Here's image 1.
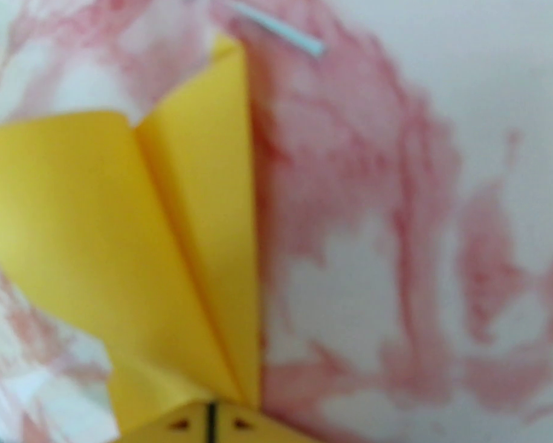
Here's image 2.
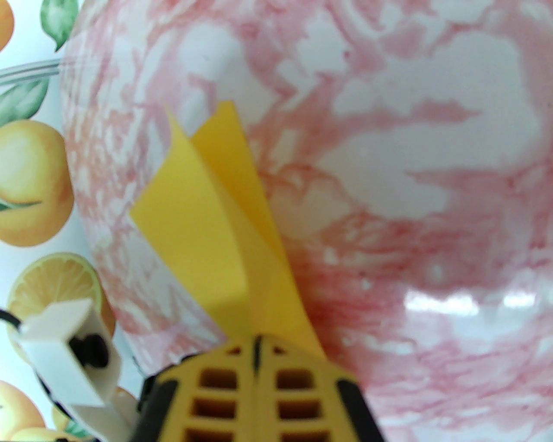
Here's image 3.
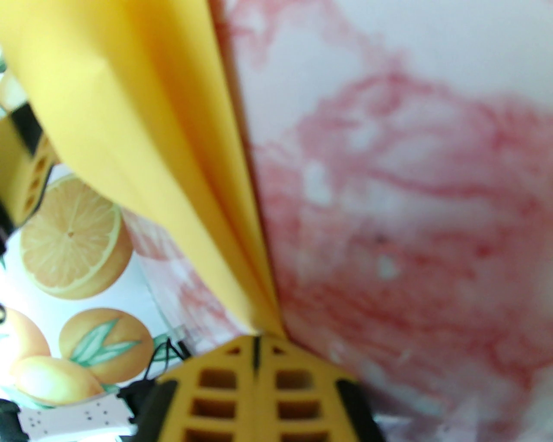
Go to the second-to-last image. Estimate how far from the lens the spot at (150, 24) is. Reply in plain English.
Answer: Around 16.3 centimeters.
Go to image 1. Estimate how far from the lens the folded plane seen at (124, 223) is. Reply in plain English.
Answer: The folded plane seen at (124, 223) sits about 7.1 centimeters away.
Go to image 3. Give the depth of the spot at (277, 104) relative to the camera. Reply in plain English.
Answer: Looks like 5.3 centimeters.
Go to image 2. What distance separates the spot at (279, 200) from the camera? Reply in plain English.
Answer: I'd estimate 12.9 centimeters.
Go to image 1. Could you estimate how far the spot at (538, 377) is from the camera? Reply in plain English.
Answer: It's about 4.9 centimeters away.
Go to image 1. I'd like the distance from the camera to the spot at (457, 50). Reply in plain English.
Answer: It's about 4.7 centimeters away.
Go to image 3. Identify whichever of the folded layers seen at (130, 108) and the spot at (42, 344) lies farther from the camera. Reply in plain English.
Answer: The spot at (42, 344) is further.
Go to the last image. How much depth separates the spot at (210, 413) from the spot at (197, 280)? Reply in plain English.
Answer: 9.5 centimeters more distance.
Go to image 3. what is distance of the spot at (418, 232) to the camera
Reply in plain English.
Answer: Estimated at 3.7 centimeters.
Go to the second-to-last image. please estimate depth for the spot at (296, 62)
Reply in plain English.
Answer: The spot at (296, 62) sits about 10.3 centimeters away.
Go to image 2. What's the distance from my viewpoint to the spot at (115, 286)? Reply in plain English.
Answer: Depth: 41.2 centimeters.
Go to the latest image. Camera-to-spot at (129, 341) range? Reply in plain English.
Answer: 63.1 centimeters or so.
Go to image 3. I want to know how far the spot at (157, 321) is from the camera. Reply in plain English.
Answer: Approximately 67.2 centimeters.
